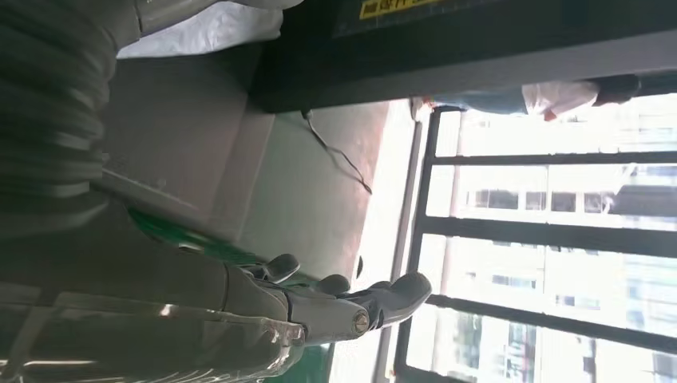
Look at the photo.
Input: Guess how far the point at 219,184 is from the lens.
Output: Approx. 32.2 cm
Input: Camera distance of the point at 110,112?
Output: Approx. 23.3 cm
Input: Check: the point at 561,57 nearer than 11 cm to camera?
Output: No
Input: How far is the point at 198,112 from me, looking through this camera?
Output: Approx. 29.2 cm
Input: Estimate how far from the lens the point at 457,86 is.
Output: Approx. 25.3 cm
Input: How far from the camera would you say the point at 148,224 is?
Output: Approx. 28.4 cm
Input: Let me check the distance from the point at 561,57 to the point at 219,184.
Output: Approx. 28.1 cm
Input: Work out how far the point at 110,112 is from the point at 457,86.
Output: Approx. 24.5 cm
